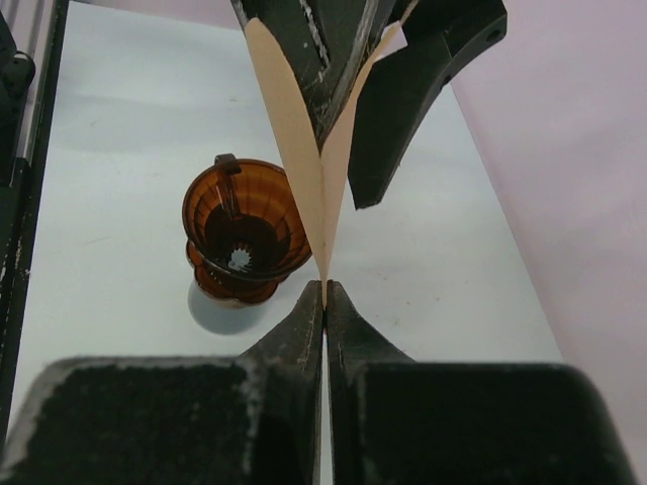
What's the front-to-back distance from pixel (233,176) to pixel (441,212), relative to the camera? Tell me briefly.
The depth offset of pixel (441,212) relative to pixel (233,176) is 0.328m.
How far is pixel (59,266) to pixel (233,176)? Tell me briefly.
Between pixel (59,266) and pixel (233,176), the distance is 0.255m.
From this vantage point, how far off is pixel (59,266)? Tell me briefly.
The distance between the lens and pixel (59,266) is 0.432m.
